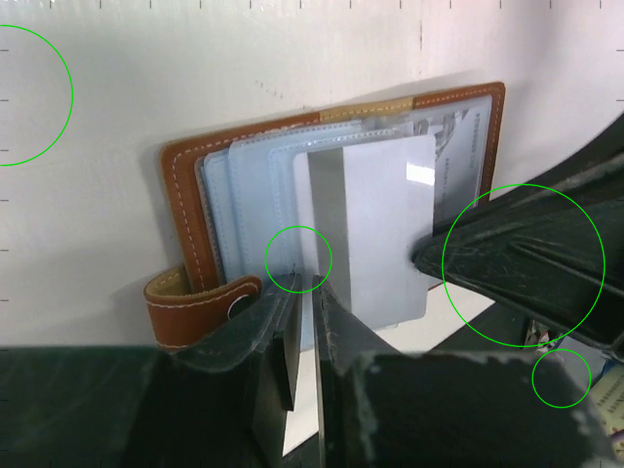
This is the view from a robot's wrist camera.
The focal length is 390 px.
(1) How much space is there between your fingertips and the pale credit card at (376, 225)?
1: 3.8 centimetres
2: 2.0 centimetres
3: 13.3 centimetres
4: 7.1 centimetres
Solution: 1
